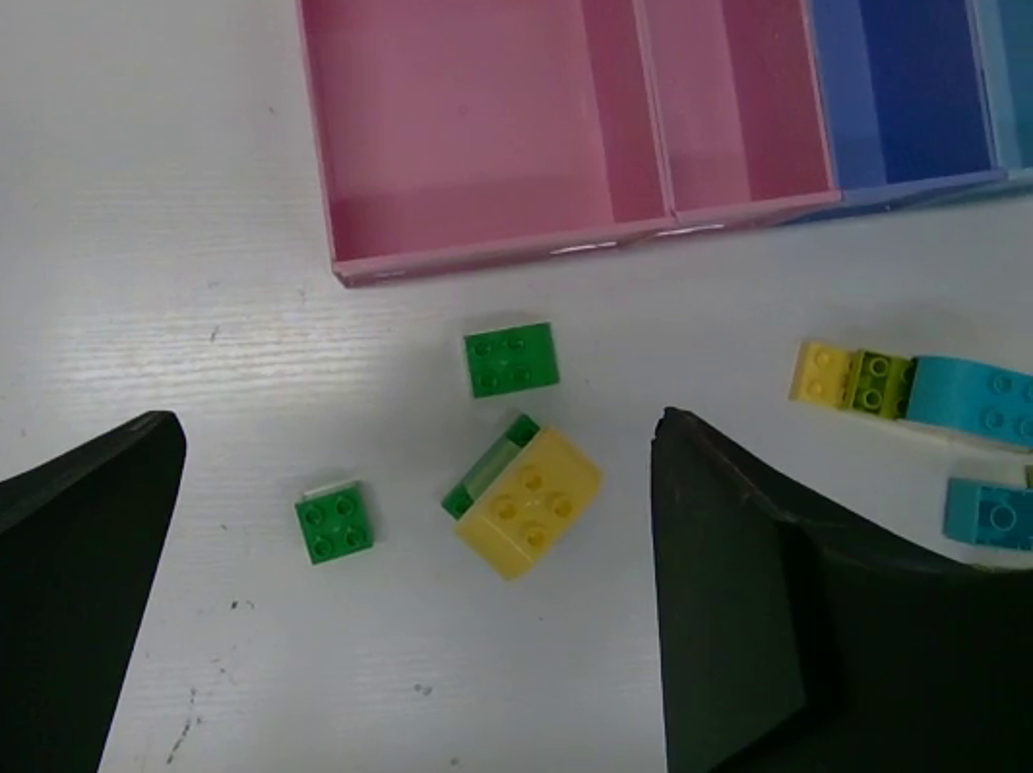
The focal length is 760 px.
Give a pixel on a yellow brick, and its distance along the optical axis in inches. (x=532, y=500), 12.1 inches
